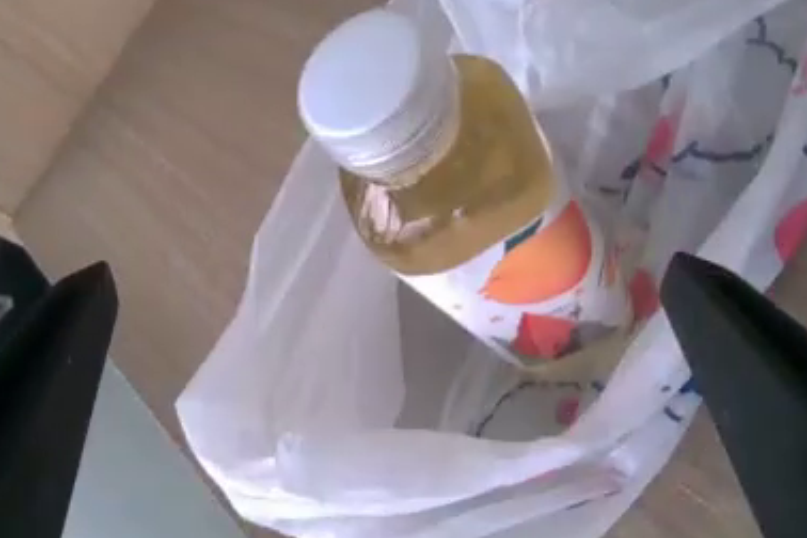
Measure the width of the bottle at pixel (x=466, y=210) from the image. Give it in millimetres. 60 mm
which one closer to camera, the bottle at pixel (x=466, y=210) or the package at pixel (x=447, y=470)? the bottle
